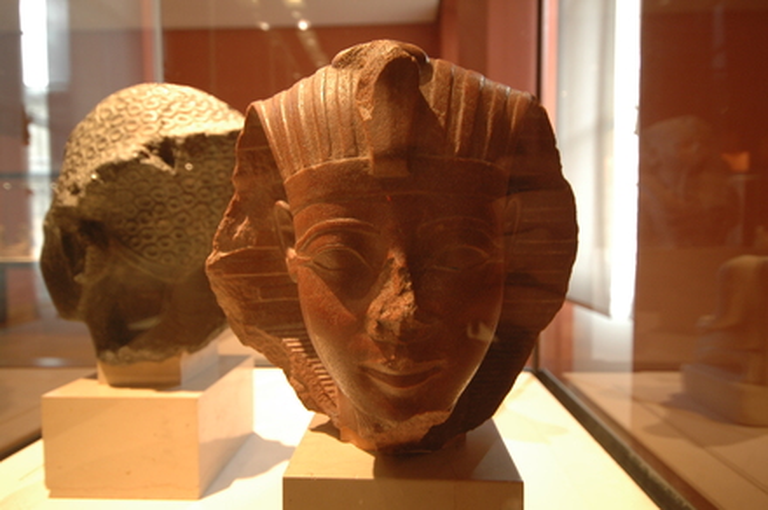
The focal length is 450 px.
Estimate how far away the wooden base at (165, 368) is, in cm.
44.9
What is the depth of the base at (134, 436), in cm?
44.7
